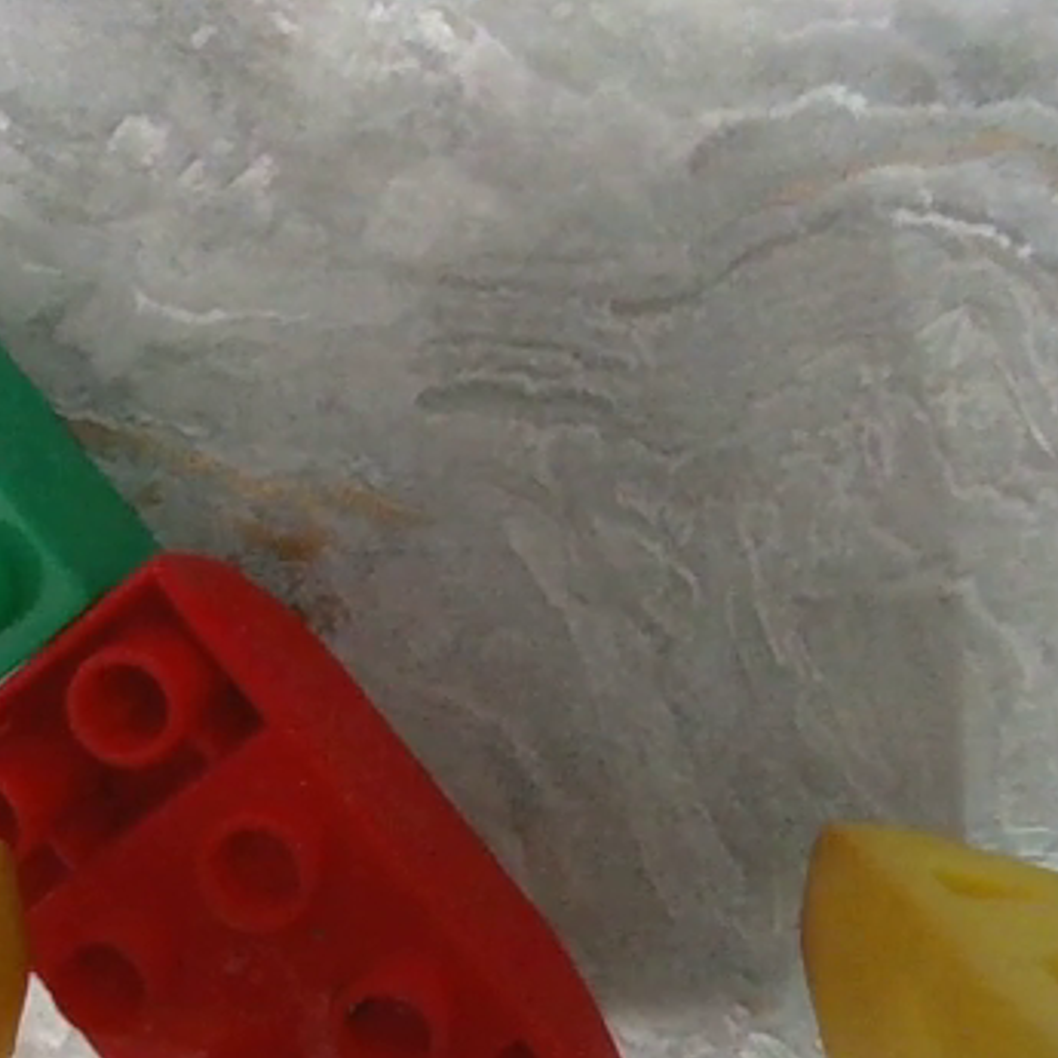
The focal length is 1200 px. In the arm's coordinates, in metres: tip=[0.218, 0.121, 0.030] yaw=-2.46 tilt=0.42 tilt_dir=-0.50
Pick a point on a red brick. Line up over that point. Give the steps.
Red brick: pixel (246, 930)
Spot straight below the gripper: (416, 893)
Gap right in the picture ~ -0.012 m
Gap up in the picture ~ -0.001 m
Picture right, in the arm's axes = (cos(yaw), sin(yaw)) = (cos(-2.46), sin(-2.46)) = (-0.777, -0.630)
Picture up, in the arm's axes = (-sin(yaw), cos(yaw)) = (0.630, -0.777)
Move = gap right * picture right + gap up * picture up = -0.012 * (-0.777, -0.630) + (-0.001) * (0.630, -0.777) = (0.009, 0.008) m
Target = tip + move = (0.218, 0.121) + (0.009, 0.008) = (0.227, 0.129) m
Length of the move = sqrt(0.009**2 + 0.008**2) = 0.012 m
Lined up before moving (within 0.02 m)? 0.012 < 0.02, so yes
